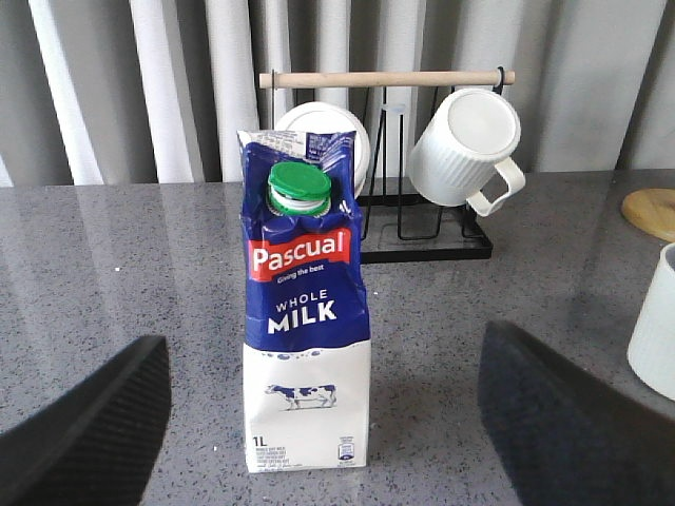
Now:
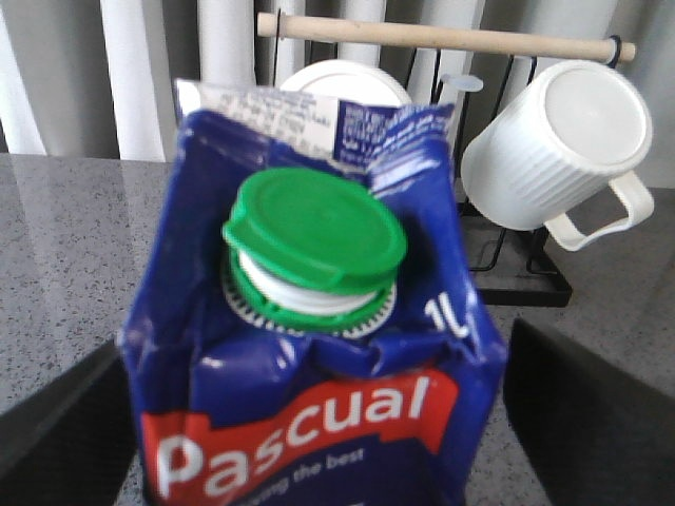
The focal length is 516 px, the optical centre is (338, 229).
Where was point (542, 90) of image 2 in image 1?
[446, 109]
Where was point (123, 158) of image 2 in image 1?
[162, 182]
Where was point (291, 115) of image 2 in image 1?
[286, 141]
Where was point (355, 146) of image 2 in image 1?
[315, 152]
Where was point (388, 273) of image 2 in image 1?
[323, 193]
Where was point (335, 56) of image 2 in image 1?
[313, 97]
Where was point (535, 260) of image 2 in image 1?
[469, 229]
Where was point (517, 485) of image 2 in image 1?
[444, 356]
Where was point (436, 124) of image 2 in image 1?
[345, 140]
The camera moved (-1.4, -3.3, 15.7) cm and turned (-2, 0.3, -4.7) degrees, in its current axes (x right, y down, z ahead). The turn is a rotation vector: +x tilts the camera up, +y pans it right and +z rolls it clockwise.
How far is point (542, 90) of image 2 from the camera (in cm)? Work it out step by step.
In image 1: (446, 109)
Lens distortion: small
Corrected for the turn = (446, 109) rotated by (2, -0.3, 4.7) degrees = (454, 99)
Parallax in x = 454 - 542 = -88 px
Pixels from centre = 454 - 338 = 116 px
Depth = (focal length * move right - pixels from centre * move ahead) / parallax = (516 * (-1.4) - 116 * 15.7) / (-88) = (-722.4 - 1821.2) / (-88) = -2543.6 / (-88) = 28.9 cm
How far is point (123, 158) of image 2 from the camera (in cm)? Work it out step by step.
In image 1: (162, 182)
Lens distortion: small
Corrected for the turn = (162, 182) rotated by (2, -0.3, 4.7) degrees = (163, 149)
Parallax in x = 163 - 123 = 40 px
Pixels from centre = 163 - 338 = -175 px
Depth = (focal length * move right - pixels from centre * move ahead) / parallax = (516 * (-1.4) - (-175) * 15.7) / 40 = (-722.4 - (-2747.5)) / 40 = 2025.1 / 40 = 50.6 cm
